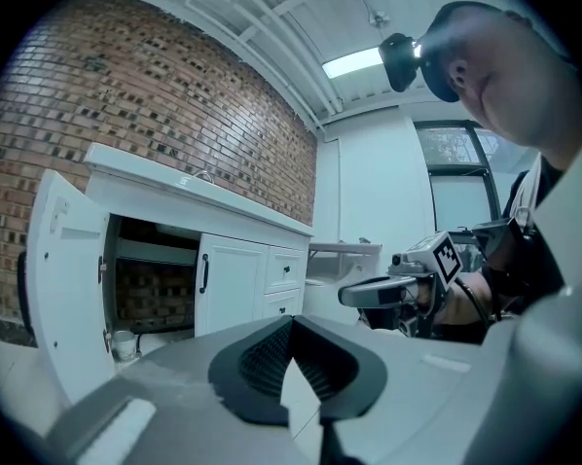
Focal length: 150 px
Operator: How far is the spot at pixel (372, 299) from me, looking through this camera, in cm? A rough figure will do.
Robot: about 16 centimeters
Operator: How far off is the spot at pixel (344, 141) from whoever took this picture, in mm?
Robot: about 1913 millimeters
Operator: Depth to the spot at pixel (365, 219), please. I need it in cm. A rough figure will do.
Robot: about 161 centimeters
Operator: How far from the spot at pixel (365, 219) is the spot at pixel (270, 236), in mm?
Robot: about 1358 millimeters
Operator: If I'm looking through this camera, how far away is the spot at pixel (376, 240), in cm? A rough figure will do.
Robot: about 150 centimeters
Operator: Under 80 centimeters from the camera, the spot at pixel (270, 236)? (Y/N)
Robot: Y
